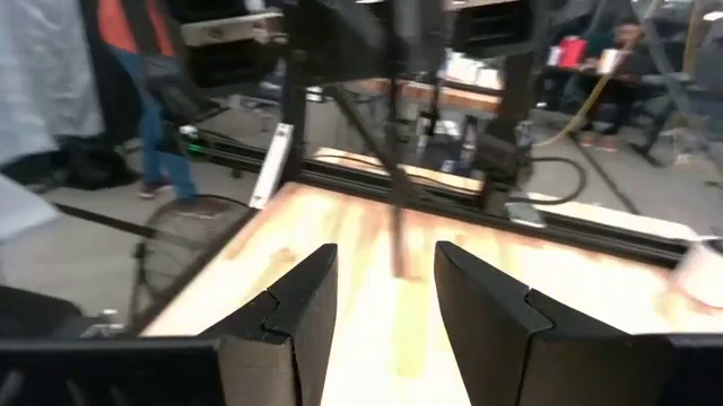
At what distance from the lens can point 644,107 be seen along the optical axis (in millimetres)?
3693

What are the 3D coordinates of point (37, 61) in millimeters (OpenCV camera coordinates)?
(-1650, -715, 1870)

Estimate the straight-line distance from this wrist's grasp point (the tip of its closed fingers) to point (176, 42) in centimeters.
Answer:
15.0

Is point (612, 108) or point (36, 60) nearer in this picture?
point (36, 60)

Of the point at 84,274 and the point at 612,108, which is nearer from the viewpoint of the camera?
the point at 84,274

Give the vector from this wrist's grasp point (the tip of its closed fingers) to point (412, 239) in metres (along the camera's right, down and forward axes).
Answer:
(0.071, 0.041, 0.456)

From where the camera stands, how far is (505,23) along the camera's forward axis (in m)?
0.198

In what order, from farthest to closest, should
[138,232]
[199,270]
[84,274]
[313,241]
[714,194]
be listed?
[714,194], [138,232], [84,274], [313,241], [199,270]

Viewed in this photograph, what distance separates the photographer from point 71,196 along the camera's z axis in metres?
1.952

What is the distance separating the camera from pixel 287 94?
60.1 cm

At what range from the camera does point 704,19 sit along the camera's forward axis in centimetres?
336.4

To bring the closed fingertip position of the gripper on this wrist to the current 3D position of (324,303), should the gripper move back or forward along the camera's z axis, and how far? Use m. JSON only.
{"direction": "back", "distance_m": 0.026}

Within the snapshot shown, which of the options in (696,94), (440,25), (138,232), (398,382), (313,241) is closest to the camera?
(440,25)

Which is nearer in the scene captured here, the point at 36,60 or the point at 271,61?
the point at 271,61

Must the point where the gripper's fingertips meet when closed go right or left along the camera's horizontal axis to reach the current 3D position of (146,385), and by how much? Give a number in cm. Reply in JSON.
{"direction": "left", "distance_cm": 3.2}

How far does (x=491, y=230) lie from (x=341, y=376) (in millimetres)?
379

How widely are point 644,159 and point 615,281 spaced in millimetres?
4035

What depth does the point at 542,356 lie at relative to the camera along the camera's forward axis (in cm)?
5.5

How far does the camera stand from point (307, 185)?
668 millimetres

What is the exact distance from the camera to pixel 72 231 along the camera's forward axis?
171.0 cm

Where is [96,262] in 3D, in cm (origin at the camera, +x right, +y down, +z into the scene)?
(-112.5, 26.4, 156.1)

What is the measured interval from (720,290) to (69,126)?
271.1cm

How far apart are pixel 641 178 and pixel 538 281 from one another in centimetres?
347.9

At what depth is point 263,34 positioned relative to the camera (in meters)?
0.180

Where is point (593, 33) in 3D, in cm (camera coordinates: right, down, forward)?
(232.0, -166.1, 360.6)

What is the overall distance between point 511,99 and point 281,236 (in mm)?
380

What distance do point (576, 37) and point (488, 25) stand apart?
4255mm
